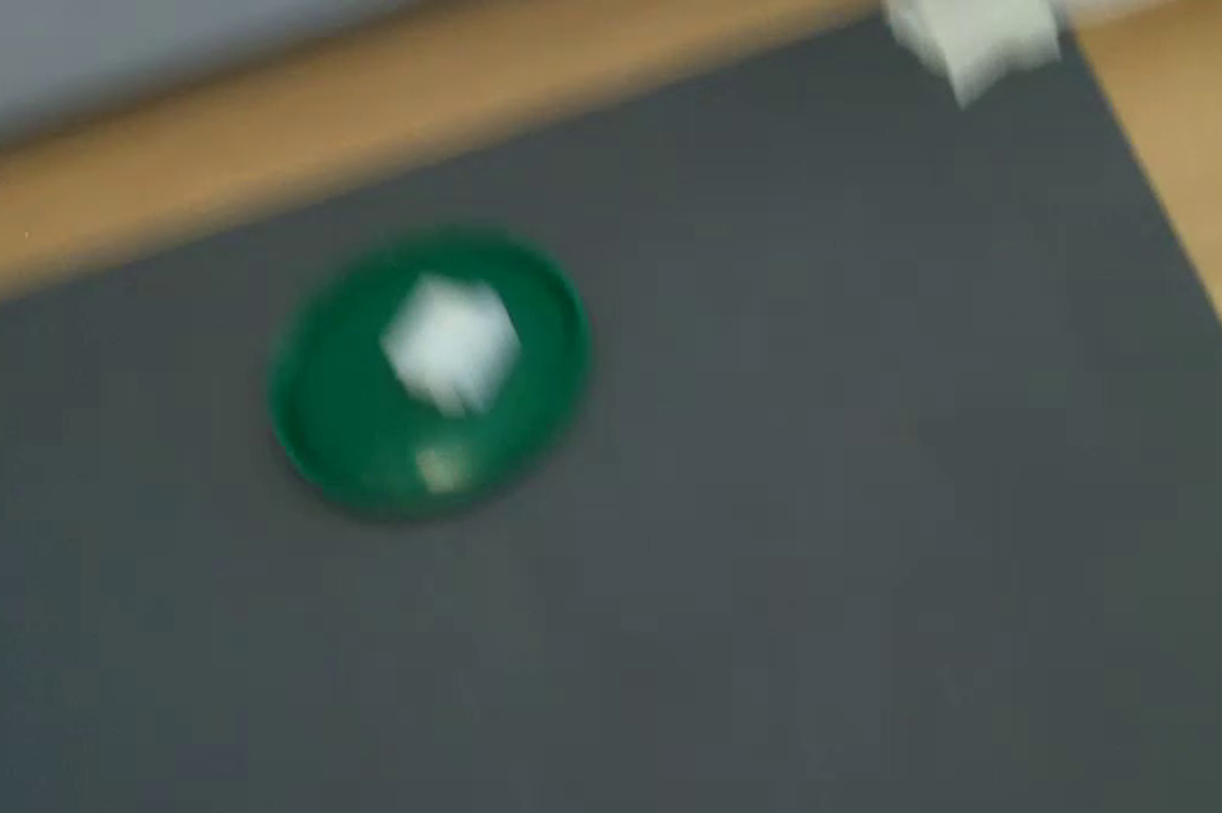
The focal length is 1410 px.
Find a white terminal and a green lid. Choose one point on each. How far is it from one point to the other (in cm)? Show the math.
White terminal: at (451, 337), depth ≈ 37.4 cm
Green lid: at (370, 440), depth ≈ 37.7 cm
Difference in the image plane ≈ 3.5 cm
Depth difference = 37.7 − 37.4 = 0.3 cm
Distance = √(difference in the image plane² + depth difference²) = √(3.5² + 0.3²) = 3.5 cm
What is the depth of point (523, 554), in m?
0.354
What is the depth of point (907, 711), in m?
0.311
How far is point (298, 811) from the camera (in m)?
0.335
